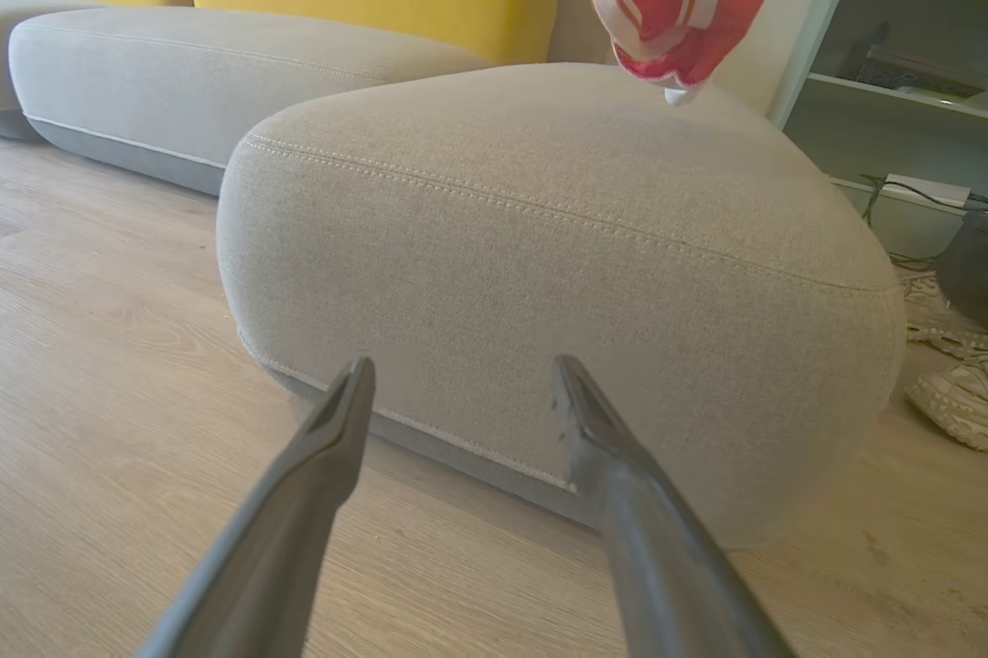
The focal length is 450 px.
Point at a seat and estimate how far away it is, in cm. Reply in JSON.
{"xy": [533, 228], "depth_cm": 29.8}
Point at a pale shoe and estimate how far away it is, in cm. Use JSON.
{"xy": [964, 411], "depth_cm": 64.2}
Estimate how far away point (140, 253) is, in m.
0.830
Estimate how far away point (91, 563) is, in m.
0.395
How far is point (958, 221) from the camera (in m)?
1.192
